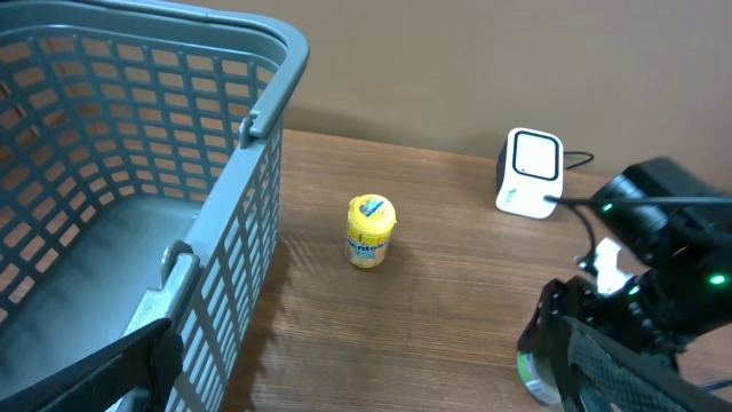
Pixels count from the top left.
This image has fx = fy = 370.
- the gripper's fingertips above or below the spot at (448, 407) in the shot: above
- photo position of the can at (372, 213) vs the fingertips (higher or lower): higher
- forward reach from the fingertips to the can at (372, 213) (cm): 32
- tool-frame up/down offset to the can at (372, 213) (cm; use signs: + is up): -13
